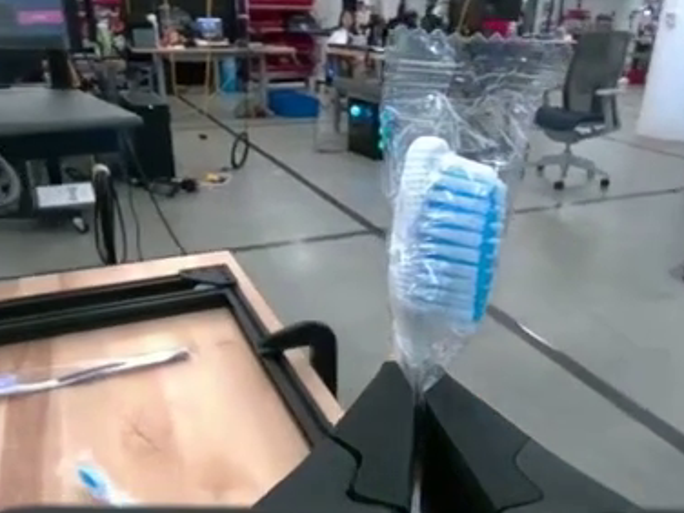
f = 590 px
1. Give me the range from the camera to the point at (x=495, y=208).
9.2 cm
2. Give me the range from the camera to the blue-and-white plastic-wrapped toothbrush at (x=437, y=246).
9.3 cm
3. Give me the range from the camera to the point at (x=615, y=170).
479.2 cm
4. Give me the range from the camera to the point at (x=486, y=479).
6.3 cm
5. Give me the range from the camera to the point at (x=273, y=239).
326.4 cm
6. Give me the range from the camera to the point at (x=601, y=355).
221.0 cm
